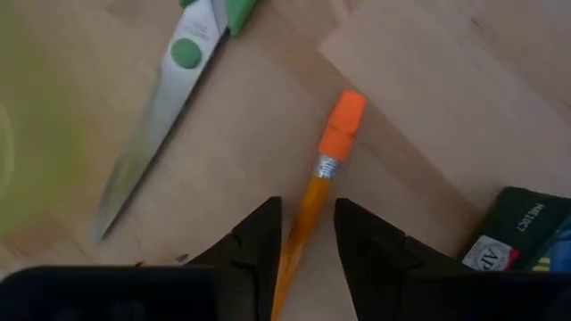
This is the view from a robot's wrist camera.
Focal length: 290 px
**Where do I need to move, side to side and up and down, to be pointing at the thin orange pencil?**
Right: 0.4 inches, up: 1.3 inches.

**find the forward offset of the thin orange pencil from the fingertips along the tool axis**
0.4 inches.

